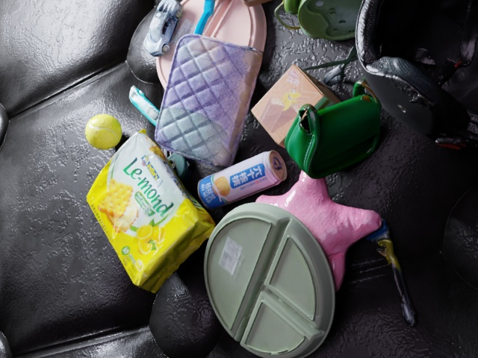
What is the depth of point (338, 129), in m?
0.895
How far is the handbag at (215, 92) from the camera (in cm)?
108.4
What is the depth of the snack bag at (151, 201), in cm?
110.5
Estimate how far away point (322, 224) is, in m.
0.924
